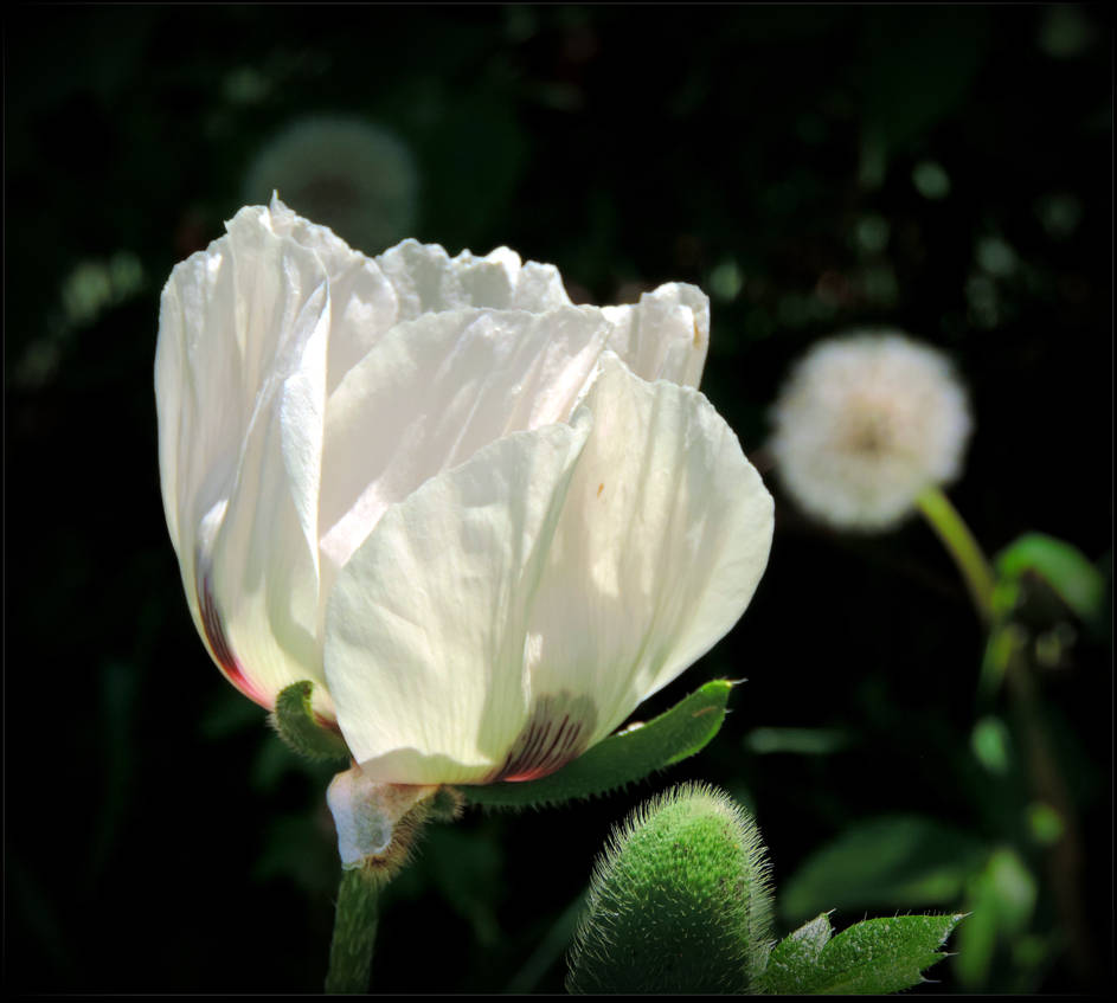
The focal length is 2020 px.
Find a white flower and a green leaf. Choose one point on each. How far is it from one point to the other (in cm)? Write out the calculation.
White flower: at (444, 493), depth ~ 29.9 cm
Green leaf: at (620, 756), depth ~ 31.7 cm
Difference in the image plane ~ 4.9 cm
Depth difference = 31.7 - 29.9 = 1.8 cm
Total distance = sqrt(difference in the image plane**2 + depth difference**2) = sqrt(4.9**2 + 1.8**2) = 5.2 cm
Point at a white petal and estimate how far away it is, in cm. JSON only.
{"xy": [245, 449], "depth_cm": 32.2}
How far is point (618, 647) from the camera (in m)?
0.32
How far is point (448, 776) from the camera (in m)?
0.32
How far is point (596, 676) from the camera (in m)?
0.32
